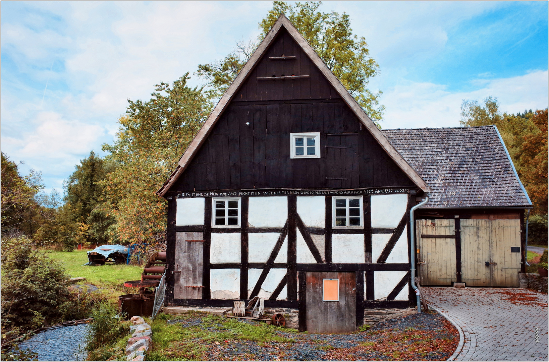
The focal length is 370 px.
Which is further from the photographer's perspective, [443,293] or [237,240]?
[443,293]

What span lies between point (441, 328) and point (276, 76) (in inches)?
313

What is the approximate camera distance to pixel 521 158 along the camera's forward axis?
1055 inches

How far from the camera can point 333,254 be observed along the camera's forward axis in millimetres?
10352

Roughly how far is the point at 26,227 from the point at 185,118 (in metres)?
13.1

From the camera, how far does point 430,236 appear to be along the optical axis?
14.3 metres

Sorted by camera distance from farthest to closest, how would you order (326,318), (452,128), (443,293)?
(452,128) → (443,293) → (326,318)

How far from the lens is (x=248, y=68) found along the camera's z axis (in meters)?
10.5

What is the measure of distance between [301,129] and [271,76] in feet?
5.88

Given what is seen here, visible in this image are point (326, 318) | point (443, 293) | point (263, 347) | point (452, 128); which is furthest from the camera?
point (452, 128)

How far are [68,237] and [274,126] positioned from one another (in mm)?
27101

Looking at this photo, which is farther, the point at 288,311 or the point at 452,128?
the point at 452,128

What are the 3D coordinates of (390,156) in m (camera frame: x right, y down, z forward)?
(3.20, -0.68, 10.09)

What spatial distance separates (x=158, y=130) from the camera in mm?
24688

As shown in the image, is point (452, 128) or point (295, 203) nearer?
point (295, 203)

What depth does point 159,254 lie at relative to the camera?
12898 millimetres

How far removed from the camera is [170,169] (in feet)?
64.5

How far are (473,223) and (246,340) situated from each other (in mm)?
10307

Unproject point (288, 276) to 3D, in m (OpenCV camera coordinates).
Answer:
(0.39, 2.72, 10.37)

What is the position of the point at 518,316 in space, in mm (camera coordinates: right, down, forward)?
(6513, 3628, 9742)

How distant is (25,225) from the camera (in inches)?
949

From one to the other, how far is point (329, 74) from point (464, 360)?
7.59 m

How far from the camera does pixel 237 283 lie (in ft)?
34.4
